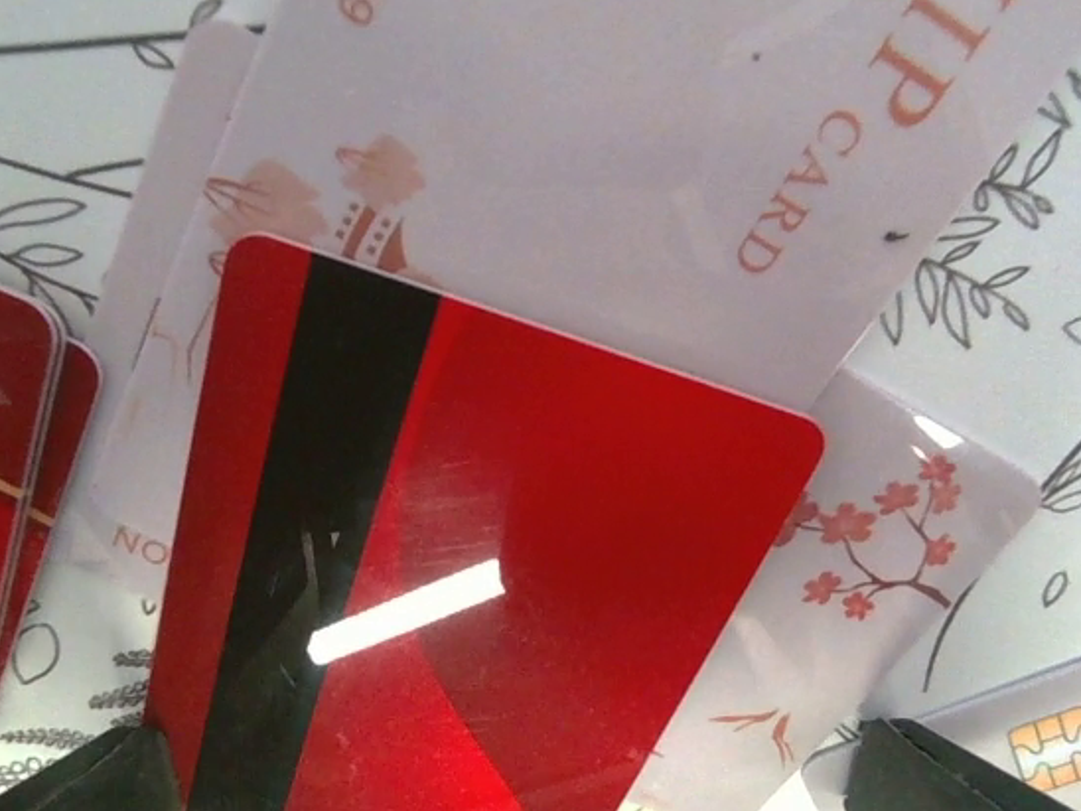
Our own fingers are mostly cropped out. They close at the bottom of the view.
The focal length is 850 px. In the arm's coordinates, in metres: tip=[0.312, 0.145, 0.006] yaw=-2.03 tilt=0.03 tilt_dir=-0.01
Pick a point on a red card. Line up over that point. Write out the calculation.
Red card: at (474, 488)
Spot straight below the gripper: (522, 769)
Gap right in the image: about -0.003 m
Gap up in the image: about 0.036 m
Image right, in the arm's axes = (cos(yaw), sin(yaw)) = (cos(-2.03), sin(-2.03)) = (-0.443, -0.896)
Image up, in the arm's axes = (-sin(yaw), cos(yaw)) = (0.896, -0.443)
Move = gap right * image right + gap up * image up = -0.003 * (-0.443, -0.896) + 0.036 * (0.896, -0.443) = (0.034, -0.013) m
Target = tip + move = (0.312, 0.145) + (0.034, -0.013) = (0.346, 0.132) m
Distance to move = sqrt(0.034^2 + (-0.013)^2) = 0.036 m
Already lined up (within 0.02 m)? 0.036 >= 0.02, so no
